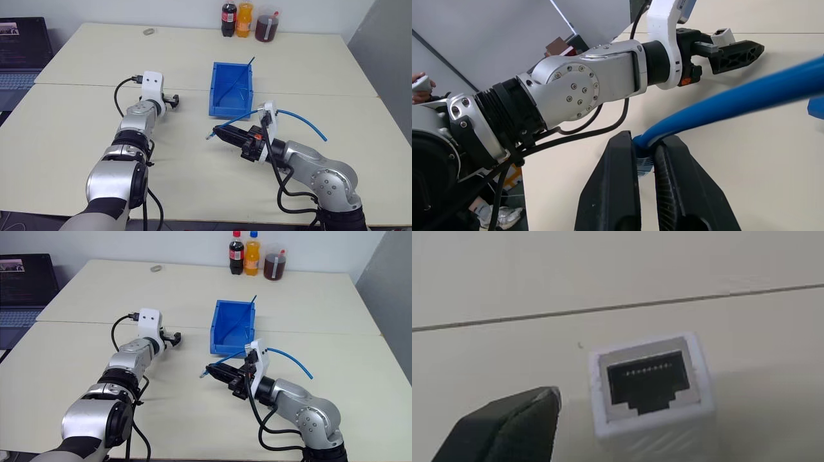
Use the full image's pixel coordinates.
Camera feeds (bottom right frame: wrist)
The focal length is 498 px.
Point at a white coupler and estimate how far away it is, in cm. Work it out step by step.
Location: (655, 413)
Endpoints: (594, 430), (715, 406)
Apparent size = sqrt((715 - 594)^2 + (430 - 406)^2) = 123 px
Real size ≈ 2.1 cm
Depth = focal length * real size / apparent size = 498 * 2.1 / 123 = 8.5 cm
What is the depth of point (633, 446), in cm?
9.1
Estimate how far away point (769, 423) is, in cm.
11.4
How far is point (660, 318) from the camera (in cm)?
13.3
